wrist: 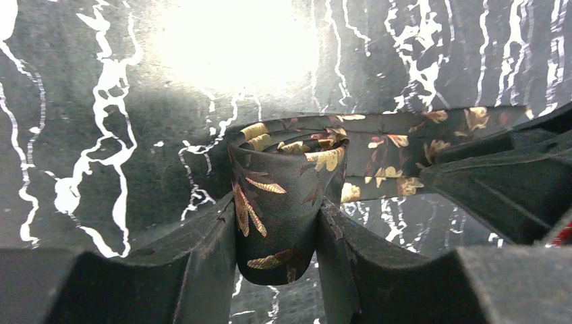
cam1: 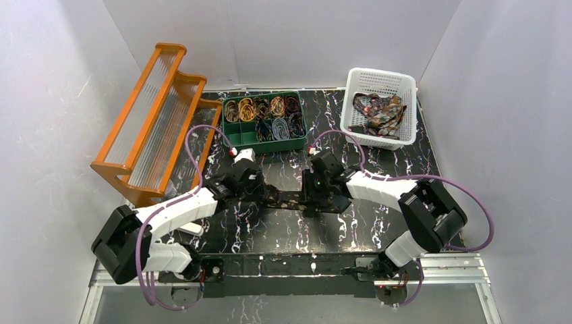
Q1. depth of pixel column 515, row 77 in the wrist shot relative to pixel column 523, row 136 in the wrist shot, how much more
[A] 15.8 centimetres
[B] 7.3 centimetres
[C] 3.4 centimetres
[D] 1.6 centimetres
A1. B

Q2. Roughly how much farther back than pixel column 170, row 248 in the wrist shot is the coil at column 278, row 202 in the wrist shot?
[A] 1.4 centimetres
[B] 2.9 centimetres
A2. B

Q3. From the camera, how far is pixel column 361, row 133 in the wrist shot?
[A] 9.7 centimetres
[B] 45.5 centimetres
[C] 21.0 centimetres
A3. C

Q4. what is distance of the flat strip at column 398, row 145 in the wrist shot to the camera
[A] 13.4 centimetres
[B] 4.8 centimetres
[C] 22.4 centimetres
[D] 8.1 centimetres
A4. C

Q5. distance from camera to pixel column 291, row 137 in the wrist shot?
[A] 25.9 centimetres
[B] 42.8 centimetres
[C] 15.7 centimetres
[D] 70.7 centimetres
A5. C

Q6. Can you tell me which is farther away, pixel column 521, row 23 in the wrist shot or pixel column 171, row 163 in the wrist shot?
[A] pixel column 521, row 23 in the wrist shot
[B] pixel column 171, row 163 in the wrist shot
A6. A

